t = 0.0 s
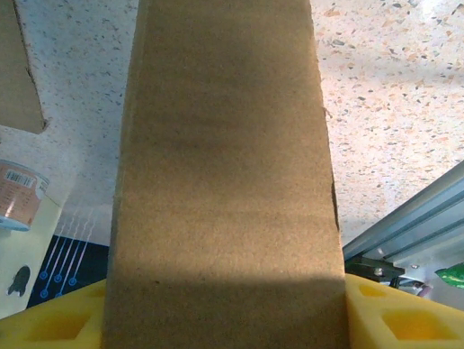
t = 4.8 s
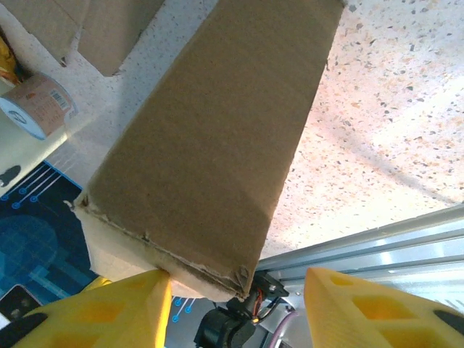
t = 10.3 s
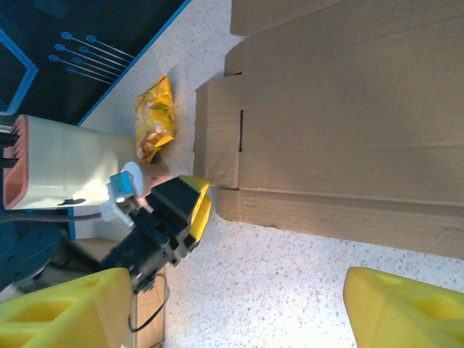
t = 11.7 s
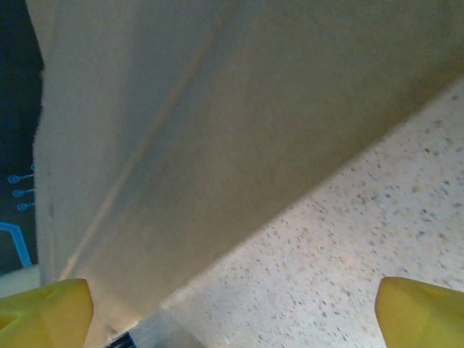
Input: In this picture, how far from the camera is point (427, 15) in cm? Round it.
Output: 12
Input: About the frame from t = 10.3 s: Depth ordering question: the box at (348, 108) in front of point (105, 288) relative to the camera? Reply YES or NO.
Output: NO
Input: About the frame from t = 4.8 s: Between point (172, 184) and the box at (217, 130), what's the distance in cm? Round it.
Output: 2
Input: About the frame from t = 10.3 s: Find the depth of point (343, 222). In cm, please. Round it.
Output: 30
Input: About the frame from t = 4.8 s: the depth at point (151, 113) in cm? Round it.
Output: 8
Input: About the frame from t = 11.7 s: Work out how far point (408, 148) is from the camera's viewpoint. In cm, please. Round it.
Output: 14
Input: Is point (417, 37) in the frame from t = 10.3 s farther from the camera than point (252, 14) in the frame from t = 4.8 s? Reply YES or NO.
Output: YES
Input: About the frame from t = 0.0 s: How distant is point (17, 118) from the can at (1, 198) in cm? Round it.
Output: 15
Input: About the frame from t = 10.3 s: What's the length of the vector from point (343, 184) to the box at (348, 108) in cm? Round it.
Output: 8
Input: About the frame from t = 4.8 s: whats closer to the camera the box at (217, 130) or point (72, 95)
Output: box at (217, 130)
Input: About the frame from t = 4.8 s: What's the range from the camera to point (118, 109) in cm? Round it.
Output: 36
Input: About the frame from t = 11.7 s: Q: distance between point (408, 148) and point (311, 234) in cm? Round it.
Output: 8
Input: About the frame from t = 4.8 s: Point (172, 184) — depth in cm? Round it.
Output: 8
